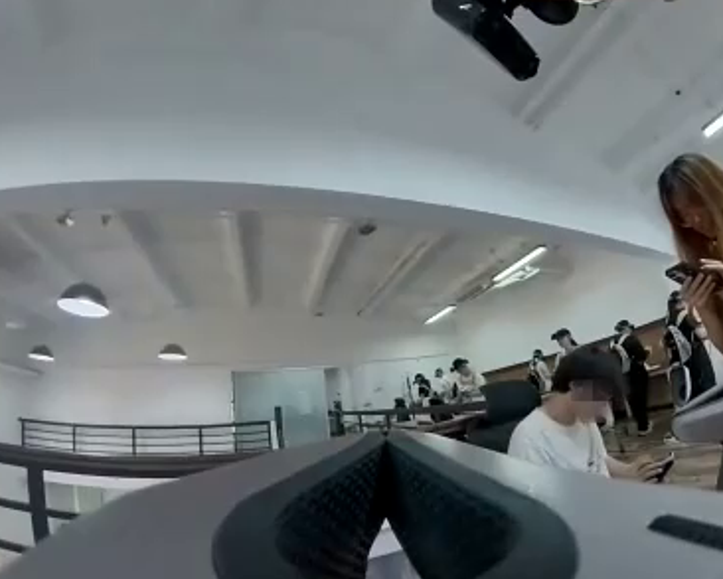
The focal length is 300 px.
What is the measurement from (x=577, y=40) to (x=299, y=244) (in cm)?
425.7

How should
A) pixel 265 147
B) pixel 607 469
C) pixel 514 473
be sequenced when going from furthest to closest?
pixel 265 147 → pixel 607 469 → pixel 514 473

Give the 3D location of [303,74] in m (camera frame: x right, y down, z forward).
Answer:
(-0.421, -1.488, 1.800)

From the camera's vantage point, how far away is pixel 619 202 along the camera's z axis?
2.627m

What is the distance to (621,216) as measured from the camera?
8.233 ft

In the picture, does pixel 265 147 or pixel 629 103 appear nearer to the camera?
pixel 265 147

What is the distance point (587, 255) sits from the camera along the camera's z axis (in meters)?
4.094

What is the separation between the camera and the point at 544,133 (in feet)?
8.534

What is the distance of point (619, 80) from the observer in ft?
6.718

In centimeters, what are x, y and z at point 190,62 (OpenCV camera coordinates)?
(-115.5, -150.1, 157.0)

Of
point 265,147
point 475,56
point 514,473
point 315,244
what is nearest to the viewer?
point 514,473

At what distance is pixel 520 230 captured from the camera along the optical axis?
77.51 inches

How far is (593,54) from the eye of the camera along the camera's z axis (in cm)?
186.8

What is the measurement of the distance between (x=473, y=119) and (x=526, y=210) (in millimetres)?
954

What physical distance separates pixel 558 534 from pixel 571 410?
1.161 m

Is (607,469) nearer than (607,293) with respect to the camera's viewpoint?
Yes

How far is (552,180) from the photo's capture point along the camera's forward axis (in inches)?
89.08

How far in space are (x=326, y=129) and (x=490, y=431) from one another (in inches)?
69.92

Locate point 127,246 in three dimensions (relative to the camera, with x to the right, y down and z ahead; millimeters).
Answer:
(-3240, -599, 3573)

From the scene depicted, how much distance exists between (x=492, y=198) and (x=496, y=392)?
132.2 cm

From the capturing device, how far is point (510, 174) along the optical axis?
2076 mm

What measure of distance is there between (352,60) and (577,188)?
2332 millimetres
